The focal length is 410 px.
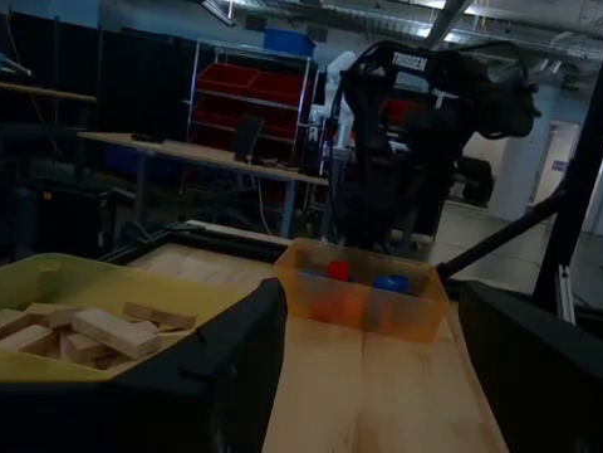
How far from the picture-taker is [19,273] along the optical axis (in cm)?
47.2

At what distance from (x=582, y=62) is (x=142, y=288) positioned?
5.53 meters

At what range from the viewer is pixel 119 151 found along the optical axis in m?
3.88

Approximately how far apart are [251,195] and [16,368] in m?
3.54

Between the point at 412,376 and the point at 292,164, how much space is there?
2.83 meters

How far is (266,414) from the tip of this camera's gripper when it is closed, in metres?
0.04

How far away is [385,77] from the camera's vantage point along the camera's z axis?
0.75 m

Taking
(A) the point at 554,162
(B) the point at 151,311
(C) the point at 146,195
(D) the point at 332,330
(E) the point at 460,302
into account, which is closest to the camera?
(E) the point at 460,302

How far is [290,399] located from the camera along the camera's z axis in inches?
16.11

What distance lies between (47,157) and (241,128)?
1.65 m

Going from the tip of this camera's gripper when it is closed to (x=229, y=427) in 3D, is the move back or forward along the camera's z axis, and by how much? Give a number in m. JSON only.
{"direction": "back", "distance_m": 0.041}

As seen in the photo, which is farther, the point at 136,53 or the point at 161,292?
the point at 136,53

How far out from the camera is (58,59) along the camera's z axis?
372.6cm

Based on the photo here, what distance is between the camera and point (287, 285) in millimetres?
586

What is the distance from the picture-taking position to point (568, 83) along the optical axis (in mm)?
4441

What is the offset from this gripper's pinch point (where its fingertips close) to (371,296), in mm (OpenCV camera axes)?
(78, 78, 455)

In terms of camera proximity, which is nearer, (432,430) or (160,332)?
(432,430)

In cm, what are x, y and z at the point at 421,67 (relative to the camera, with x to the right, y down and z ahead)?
(19.0, -25.2, 62.8)

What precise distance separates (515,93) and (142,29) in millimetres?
4655

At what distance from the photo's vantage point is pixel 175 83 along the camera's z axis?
4.10 meters

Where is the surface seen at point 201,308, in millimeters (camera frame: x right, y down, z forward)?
(-115, 96, 484)

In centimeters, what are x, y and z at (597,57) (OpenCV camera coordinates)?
(338.2, -193.9, 432.0)

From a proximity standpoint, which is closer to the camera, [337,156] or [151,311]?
[151,311]

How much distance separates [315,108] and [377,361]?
2.46m

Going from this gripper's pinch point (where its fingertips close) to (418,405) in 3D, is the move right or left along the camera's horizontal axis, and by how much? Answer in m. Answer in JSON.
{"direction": "right", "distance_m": 0.106}

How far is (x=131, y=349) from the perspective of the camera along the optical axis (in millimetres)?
369

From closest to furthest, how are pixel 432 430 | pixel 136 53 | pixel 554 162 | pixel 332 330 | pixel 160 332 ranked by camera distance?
pixel 432 430 < pixel 160 332 < pixel 332 330 < pixel 136 53 < pixel 554 162
